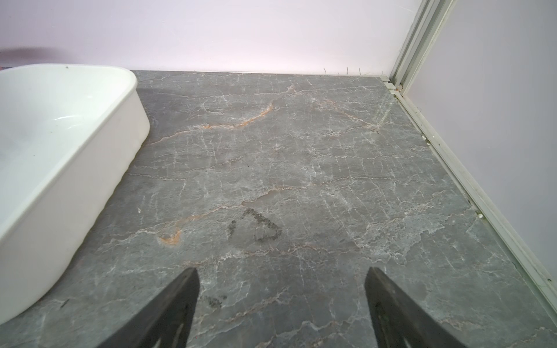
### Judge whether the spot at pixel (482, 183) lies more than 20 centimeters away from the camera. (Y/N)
Y

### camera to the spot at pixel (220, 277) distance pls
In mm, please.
159

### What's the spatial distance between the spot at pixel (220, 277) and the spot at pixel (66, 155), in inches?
5.6

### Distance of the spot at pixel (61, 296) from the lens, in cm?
14.6

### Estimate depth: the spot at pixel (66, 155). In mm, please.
143

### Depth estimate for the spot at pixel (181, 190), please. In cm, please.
20.8

